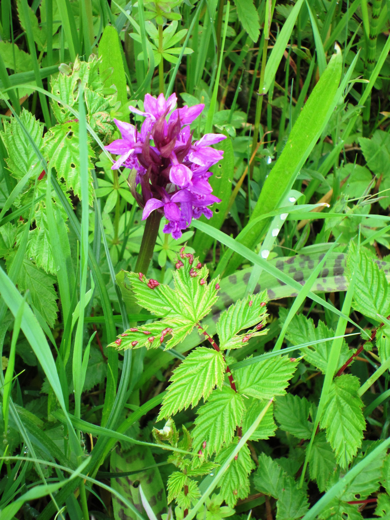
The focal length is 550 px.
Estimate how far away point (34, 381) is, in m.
0.308
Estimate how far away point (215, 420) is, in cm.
22.5
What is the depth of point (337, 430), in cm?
24.4
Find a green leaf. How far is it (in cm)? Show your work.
Position in the image: (344, 418)
Edges: (344, 374), (344, 467)
Size in the image = 467 - 374 = 93 px
Actual size ~ 4.2 cm
Depth = focal length * actual size / size in the image = 550 * 4.2 / 93 = 24.8 cm
